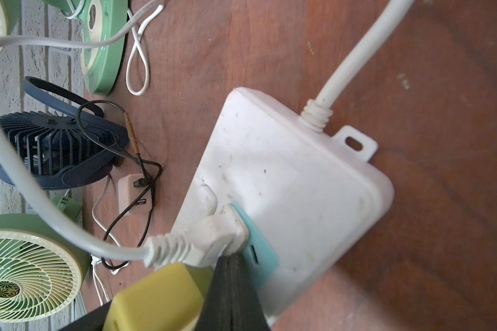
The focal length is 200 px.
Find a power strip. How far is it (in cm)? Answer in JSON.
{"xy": [306, 192], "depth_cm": 7.3}
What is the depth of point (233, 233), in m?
0.090
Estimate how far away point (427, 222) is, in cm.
7.3
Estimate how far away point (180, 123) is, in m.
0.189
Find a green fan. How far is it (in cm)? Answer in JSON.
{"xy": [20, 269], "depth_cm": 39.2}
